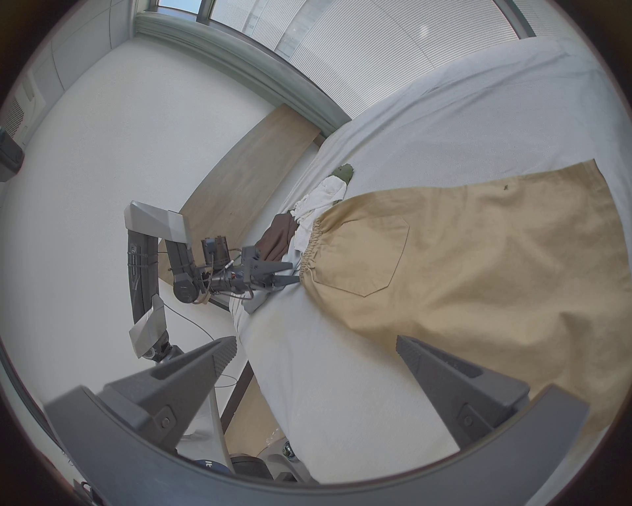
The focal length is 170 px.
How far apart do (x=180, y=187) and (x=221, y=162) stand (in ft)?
0.947

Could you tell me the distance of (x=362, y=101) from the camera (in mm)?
951

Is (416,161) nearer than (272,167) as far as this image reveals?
Yes

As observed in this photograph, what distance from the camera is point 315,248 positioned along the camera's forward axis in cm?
33.0

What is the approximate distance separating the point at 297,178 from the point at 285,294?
0.975 m

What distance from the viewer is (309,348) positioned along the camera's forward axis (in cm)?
25.8

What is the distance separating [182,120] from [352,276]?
56.09 inches

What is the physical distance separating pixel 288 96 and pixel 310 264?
136.9cm

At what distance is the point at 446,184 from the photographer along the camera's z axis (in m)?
0.207

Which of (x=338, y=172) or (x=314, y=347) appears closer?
(x=314, y=347)

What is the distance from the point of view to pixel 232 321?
38.21 inches

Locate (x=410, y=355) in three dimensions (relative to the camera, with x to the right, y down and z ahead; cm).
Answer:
(5.0, 5.4, 7.5)

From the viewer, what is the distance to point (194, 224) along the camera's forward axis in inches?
32.35

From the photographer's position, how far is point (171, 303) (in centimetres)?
79.5

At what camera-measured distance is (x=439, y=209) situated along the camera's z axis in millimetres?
174

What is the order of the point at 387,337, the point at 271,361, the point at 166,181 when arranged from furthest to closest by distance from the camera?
1. the point at 166,181
2. the point at 271,361
3. the point at 387,337

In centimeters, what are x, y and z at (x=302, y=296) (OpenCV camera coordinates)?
(-2.9, 9.2, 35.8)

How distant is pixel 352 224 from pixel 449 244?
6.30 inches

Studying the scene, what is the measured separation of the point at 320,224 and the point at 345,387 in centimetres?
28.4

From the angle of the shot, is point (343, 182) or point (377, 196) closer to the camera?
point (377, 196)

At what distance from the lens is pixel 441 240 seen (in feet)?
0.503

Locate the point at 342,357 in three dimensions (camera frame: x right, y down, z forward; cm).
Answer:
(3.6, 13.8, 20.5)

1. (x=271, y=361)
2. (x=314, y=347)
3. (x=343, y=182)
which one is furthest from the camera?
(x=343, y=182)
